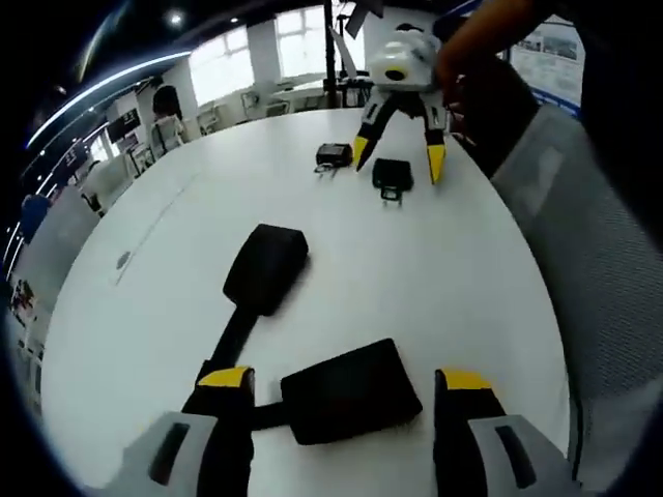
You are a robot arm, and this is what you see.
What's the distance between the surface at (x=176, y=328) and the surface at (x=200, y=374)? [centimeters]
6.3 cm
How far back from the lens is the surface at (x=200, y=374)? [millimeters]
It's roughly 127 mm from the lens.
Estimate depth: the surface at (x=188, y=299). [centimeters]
I'd estimate 17.9 cm.
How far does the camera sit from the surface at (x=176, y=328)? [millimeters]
It's about 159 mm away.
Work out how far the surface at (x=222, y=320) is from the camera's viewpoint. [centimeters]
Its depth is about 16.4 cm.
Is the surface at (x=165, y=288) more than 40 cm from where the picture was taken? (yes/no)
no
